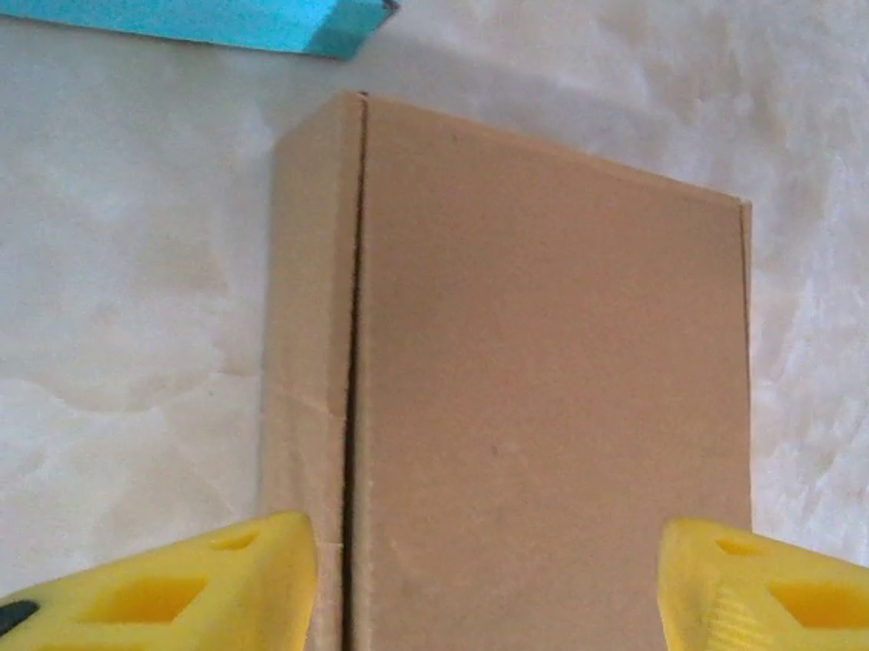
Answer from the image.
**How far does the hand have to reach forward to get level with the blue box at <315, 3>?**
approximately 9.9 cm

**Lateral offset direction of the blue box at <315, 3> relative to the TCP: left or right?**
left

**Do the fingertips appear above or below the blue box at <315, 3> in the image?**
below

